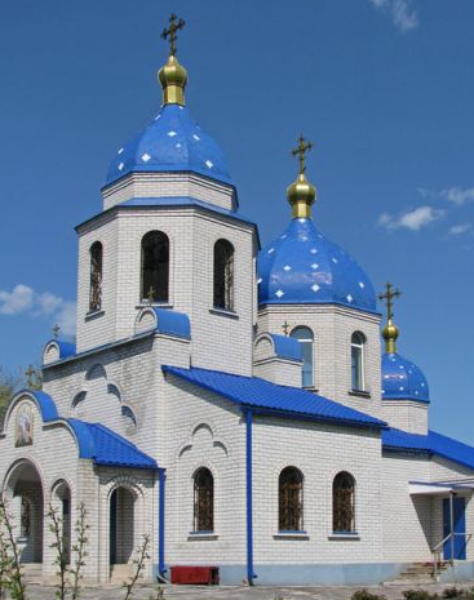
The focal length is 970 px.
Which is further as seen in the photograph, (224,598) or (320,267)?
(320,267)

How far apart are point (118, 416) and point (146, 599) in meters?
5.83

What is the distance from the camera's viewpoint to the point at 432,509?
2268cm

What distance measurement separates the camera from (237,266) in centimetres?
2063

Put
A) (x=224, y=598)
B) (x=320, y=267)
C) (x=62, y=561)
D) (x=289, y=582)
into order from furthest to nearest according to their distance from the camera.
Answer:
(x=320, y=267) → (x=289, y=582) → (x=224, y=598) → (x=62, y=561)

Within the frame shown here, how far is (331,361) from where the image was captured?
2301 centimetres

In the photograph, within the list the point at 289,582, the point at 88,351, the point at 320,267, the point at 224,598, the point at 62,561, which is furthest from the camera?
the point at 320,267

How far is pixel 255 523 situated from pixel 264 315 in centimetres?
741

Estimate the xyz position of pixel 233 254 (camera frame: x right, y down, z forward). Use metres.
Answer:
(-0.08, -0.96, 20.68)

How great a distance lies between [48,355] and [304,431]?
6.48 metres

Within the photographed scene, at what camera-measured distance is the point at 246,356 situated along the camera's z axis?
800 inches

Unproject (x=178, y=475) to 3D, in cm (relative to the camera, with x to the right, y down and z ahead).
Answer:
(-108, 327, 1822)

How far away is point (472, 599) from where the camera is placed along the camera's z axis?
43.2ft

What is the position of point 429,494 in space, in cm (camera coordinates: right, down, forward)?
(443, 449, 2244)

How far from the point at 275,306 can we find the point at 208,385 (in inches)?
231

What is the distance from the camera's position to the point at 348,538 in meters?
18.5

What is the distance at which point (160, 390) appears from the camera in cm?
1866

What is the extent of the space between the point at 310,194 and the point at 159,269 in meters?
6.25

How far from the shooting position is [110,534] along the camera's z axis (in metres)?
18.0

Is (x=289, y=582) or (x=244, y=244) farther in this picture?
(x=244, y=244)

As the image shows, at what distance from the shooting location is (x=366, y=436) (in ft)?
63.6

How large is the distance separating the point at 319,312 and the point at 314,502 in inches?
243

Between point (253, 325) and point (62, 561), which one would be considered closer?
point (62, 561)
